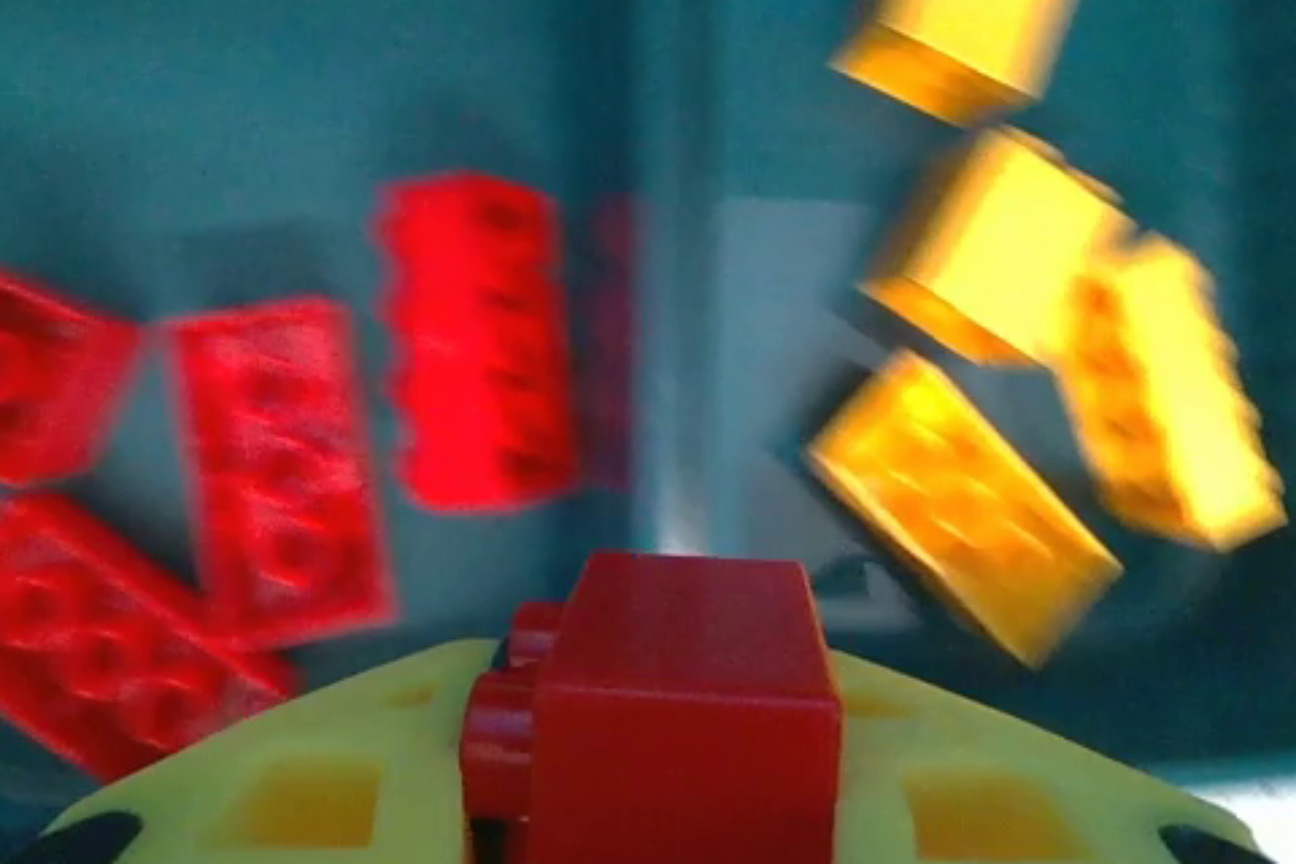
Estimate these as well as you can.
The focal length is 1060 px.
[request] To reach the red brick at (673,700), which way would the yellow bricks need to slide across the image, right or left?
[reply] Left
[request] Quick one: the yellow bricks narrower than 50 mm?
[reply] Yes
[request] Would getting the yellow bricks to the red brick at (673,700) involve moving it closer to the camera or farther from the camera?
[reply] Closer
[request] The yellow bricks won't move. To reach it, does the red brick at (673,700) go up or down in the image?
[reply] Up
